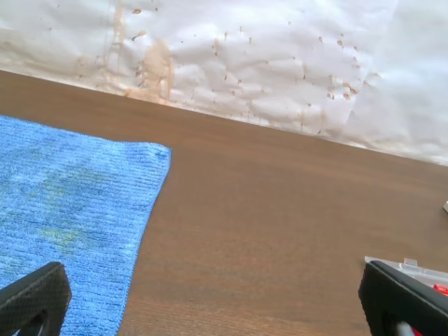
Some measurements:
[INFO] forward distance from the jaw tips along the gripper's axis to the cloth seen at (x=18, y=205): 17.9 cm
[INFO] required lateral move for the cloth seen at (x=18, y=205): Left
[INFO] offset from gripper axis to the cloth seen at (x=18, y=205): Left 20.9 cm and down 9.9 cm
